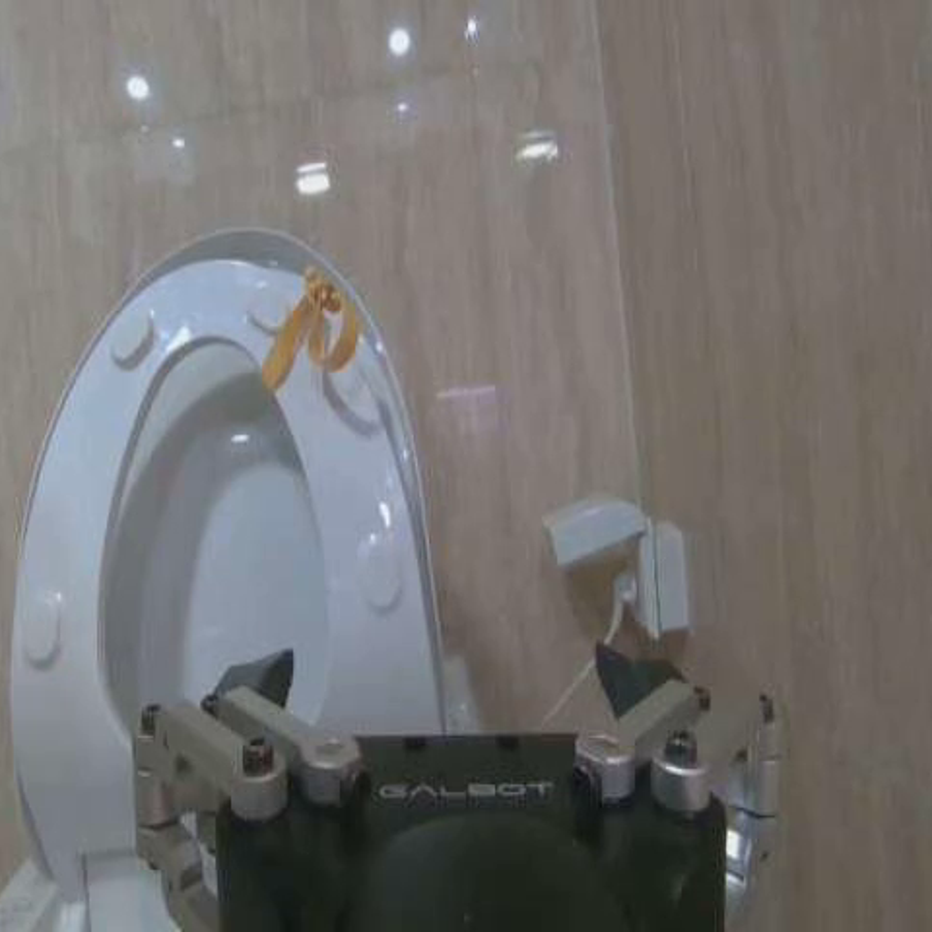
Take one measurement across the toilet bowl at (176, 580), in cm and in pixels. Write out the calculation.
Real span ≈ 36.9 cm
Edge pixels: (16, 596), (428, 557)
Span in pixels = √((428 − 16)² + (596 − 557)²) = 414 px
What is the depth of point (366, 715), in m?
0.494
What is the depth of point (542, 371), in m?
0.884
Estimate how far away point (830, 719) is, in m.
0.513
